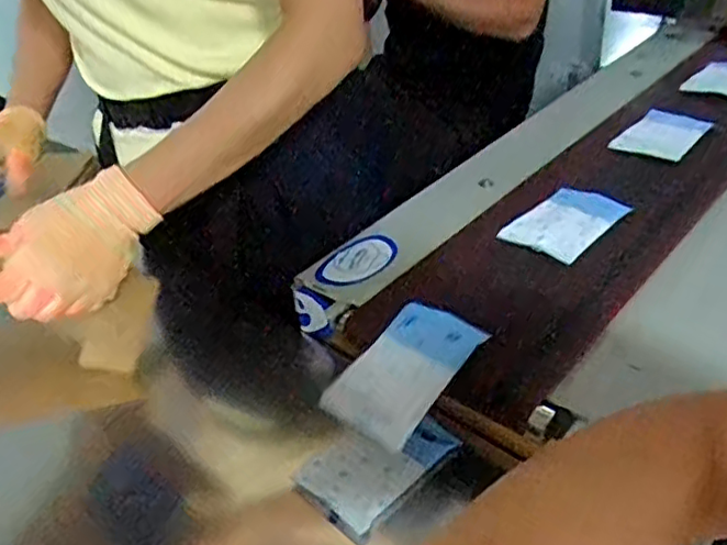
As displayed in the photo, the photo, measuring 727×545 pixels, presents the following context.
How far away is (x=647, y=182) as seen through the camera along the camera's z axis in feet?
3.171

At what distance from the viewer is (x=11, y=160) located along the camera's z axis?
70.2 cm

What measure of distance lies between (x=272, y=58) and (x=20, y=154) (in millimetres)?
300

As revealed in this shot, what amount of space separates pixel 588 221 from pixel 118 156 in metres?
0.513

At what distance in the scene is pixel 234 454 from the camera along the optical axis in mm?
942

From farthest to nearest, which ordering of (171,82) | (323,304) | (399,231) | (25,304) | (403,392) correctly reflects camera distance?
(399,231), (323,304), (171,82), (403,392), (25,304)

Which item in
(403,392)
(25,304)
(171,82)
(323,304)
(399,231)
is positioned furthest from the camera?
(399,231)

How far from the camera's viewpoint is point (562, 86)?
1.400 meters

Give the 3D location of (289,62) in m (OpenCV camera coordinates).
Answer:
(-0.068, -0.193, 0.620)

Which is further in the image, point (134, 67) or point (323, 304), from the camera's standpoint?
point (323, 304)

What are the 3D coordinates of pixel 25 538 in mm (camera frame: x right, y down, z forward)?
(-378, 298, 755)

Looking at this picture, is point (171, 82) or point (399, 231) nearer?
point (171, 82)

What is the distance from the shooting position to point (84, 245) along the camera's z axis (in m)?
0.511

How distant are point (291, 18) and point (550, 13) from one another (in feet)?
2.827

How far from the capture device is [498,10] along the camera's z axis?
1220 millimetres

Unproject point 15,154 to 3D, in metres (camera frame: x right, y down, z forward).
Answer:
(-0.363, -0.123, 0.704)

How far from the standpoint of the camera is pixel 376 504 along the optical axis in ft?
1.842

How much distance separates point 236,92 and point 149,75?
7.9cm

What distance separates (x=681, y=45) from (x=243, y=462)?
99.8 cm

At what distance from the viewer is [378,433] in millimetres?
547

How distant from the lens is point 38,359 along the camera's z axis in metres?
0.768

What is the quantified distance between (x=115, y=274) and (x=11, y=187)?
0.862 feet

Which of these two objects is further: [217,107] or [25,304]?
[217,107]
